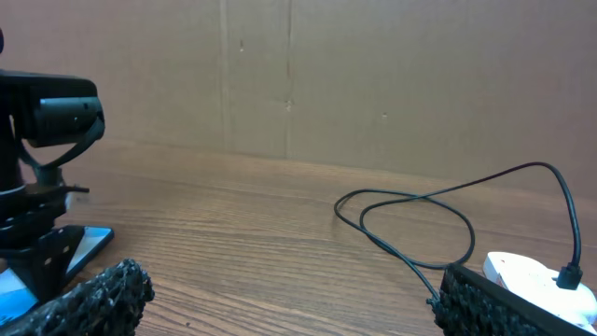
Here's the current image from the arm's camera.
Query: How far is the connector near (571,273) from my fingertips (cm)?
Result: 32 centimeters.
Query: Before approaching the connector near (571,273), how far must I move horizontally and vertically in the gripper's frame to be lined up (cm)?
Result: 25 centimeters to the right / 13 centimeters down.
